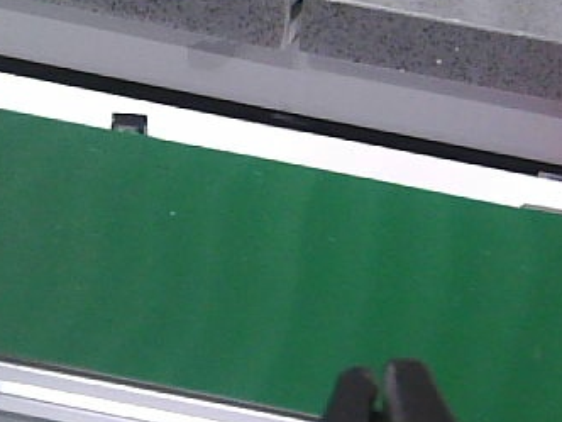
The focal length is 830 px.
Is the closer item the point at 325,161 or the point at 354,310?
the point at 354,310

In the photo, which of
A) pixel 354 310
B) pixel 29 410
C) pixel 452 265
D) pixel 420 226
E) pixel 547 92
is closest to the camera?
pixel 29 410

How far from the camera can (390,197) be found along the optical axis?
0.360m

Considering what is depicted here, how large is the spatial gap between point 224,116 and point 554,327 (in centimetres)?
33.7

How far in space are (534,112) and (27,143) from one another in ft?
1.006

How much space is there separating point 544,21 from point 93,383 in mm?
380

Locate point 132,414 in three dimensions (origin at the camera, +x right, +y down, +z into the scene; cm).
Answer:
(-4.4, 6.1, 25.8)

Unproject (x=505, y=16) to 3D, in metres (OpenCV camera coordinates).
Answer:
(0.141, -0.123, 0.513)

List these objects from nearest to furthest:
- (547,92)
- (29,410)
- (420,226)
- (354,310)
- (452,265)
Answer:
1. (29,410)
2. (354,310)
3. (452,265)
4. (420,226)
5. (547,92)

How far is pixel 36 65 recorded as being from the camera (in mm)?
601

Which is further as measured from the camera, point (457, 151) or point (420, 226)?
point (457, 151)

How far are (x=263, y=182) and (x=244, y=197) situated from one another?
0.61 inches

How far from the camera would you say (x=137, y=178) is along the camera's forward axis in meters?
0.357

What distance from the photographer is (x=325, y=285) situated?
0.303 meters

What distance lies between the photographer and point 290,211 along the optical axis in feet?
1.131

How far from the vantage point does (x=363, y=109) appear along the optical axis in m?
0.553

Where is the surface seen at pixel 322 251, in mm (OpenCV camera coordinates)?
(16, 16, 322)

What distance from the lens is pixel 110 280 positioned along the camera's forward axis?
0.975 ft

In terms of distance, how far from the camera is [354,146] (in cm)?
55.3

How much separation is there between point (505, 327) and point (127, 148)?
0.183m

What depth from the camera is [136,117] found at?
1.743 feet

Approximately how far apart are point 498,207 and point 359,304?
0.099 m

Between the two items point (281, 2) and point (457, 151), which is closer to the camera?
point (281, 2)
